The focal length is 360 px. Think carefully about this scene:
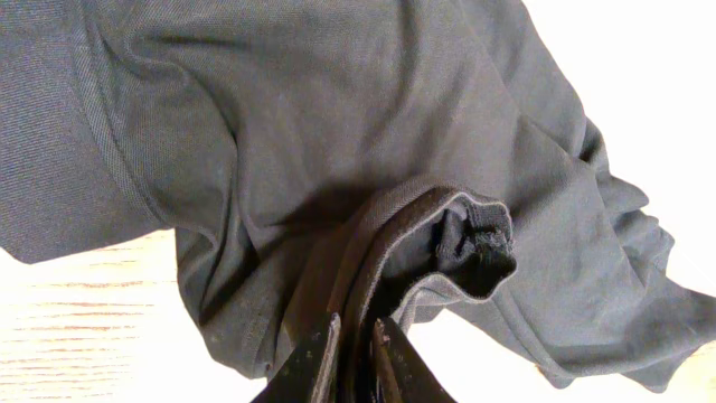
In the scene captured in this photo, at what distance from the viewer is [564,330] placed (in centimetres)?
24.5

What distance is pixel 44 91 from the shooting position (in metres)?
0.152

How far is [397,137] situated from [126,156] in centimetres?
13.2

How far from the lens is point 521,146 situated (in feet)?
0.754

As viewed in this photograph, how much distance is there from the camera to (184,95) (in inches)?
6.60

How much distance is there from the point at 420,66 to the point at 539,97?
0.098m

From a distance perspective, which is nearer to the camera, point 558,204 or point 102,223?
point 102,223

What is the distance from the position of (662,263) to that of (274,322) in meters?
0.323

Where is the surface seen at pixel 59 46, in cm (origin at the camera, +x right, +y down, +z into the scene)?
(-12.8, -6.7, 15.3)

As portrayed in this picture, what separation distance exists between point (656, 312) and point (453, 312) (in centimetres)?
18.2

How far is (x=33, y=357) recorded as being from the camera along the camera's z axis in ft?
0.572

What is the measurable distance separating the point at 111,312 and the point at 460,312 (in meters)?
0.197

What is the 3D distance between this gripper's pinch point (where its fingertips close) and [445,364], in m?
0.187

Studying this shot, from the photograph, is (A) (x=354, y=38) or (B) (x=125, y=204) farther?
(A) (x=354, y=38)

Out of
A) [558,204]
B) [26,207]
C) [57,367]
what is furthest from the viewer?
[558,204]

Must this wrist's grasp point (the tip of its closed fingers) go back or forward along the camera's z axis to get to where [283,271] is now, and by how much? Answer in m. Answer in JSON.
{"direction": "forward", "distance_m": 0.087}

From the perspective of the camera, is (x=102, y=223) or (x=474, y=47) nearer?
(x=102, y=223)

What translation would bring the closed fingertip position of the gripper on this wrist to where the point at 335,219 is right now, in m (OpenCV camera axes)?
(-0.012, -0.024, 0.104)

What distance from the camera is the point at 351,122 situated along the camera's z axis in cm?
19.7

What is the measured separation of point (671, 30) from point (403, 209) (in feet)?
1.041

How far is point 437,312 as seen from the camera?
0.740ft

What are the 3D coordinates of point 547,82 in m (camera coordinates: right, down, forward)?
(0.124, -0.080, 0.238)

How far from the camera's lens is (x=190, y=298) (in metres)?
0.185

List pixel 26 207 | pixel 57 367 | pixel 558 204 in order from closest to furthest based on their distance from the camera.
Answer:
pixel 26 207 → pixel 57 367 → pixel 558 204

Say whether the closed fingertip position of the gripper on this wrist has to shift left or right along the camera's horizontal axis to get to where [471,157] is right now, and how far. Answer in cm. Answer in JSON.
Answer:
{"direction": "right", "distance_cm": 6.8}

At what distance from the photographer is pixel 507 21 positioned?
0.736 feet

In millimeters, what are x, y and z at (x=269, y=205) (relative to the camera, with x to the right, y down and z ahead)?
(-47, 1, 188)
